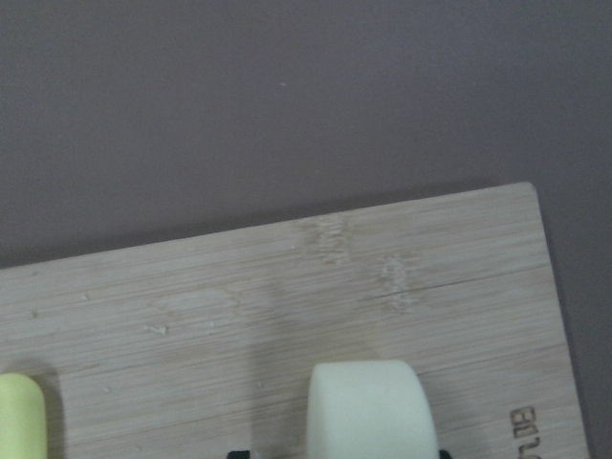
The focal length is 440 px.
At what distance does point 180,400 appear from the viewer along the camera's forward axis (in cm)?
15.7

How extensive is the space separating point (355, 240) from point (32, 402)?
0.12m

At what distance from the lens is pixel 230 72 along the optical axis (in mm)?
187

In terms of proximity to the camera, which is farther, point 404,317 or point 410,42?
point 410,42

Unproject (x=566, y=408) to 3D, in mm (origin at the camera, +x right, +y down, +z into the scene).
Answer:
(100, 68, 170)

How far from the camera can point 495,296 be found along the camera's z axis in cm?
17.1

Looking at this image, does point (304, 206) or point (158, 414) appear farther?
point (304, 206)

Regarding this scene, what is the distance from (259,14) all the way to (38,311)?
145 millimetres

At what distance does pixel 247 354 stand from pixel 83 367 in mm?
57

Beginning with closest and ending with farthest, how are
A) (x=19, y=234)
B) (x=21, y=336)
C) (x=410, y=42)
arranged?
1. (x=21, y=336)
2. (x=19, y=234)
3. (x=410, y=42)

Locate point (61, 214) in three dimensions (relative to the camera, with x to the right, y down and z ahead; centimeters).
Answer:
(-9.7, -0.7, 17.6)

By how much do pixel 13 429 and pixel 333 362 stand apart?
105mm

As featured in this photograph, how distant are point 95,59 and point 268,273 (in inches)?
4.48

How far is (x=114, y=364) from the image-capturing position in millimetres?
156

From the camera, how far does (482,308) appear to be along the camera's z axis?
170mm

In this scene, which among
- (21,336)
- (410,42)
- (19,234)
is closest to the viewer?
(21,336)

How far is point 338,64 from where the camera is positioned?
7.51 inches

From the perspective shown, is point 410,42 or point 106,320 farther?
point 410,42

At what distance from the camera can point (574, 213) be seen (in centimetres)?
19.5

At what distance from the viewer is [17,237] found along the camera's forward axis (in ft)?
0.57

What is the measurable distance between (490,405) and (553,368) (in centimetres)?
2.9

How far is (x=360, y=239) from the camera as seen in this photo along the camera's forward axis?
16.8 cm

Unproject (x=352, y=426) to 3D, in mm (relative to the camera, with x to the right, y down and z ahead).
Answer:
(13, 54, 123)
